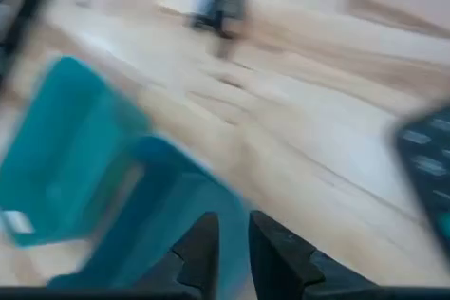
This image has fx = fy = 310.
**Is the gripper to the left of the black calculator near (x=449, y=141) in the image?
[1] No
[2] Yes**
2

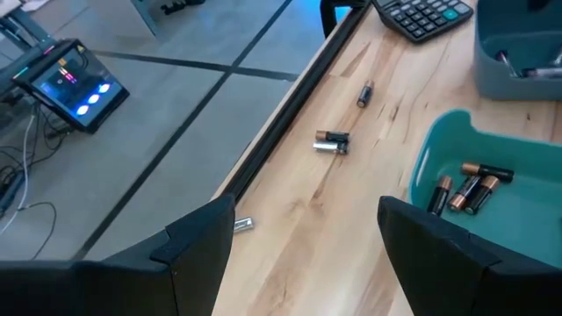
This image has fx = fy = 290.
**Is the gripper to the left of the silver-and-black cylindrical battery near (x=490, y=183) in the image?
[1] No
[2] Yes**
2

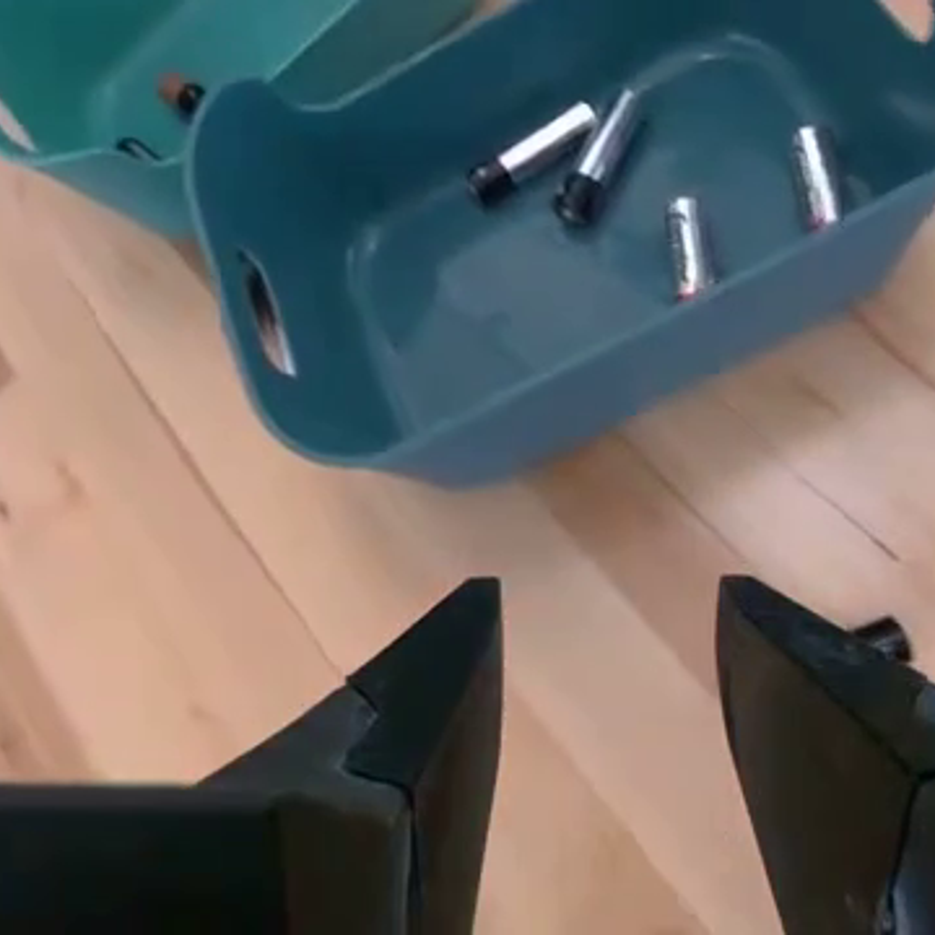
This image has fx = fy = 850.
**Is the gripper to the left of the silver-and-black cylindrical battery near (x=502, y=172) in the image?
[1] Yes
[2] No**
2

